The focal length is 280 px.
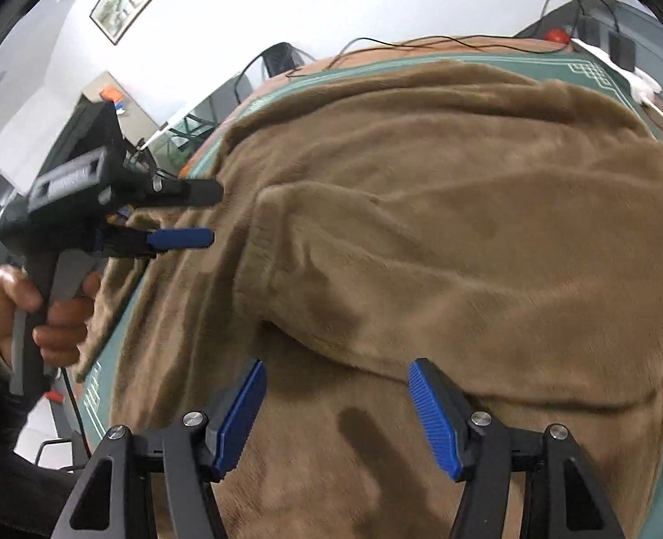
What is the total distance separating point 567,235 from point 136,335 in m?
0.387

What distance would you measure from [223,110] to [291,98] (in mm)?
2131

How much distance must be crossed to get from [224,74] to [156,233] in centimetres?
247.3

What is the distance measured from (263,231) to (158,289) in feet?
0.532

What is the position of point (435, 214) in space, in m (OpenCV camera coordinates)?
(0.065, -0.035, 0.165)

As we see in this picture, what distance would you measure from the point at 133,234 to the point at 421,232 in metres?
0.215

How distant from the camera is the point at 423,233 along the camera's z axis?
16.3 centimetres

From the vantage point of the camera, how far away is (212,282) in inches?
8.81

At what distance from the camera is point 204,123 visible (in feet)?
6.237

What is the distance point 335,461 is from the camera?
11.4cm

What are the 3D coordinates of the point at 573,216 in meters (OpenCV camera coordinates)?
(0.142, -0.035, 0.118)

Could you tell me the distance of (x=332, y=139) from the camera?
0.257m

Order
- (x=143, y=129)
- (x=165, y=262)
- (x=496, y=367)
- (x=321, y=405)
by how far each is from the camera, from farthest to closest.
(x=143, y=129) > (x=165, y=262) > (x=321, y=405) > (x=496, y=367)

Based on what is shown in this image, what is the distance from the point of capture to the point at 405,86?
0.270 meters

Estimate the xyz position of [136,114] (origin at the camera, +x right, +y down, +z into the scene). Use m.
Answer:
(-2.146, -1.745, 2.186)

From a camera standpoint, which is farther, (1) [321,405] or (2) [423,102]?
(2) [423,102]

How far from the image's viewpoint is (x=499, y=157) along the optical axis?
0.533 feet

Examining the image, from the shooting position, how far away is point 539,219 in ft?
0.424

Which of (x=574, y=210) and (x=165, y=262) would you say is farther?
(x=165, y=262)

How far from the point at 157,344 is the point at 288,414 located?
0.167 metres

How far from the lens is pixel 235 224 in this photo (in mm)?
252

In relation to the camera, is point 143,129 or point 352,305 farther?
point 143,129

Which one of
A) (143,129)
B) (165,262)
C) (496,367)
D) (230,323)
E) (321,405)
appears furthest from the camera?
(143,129)
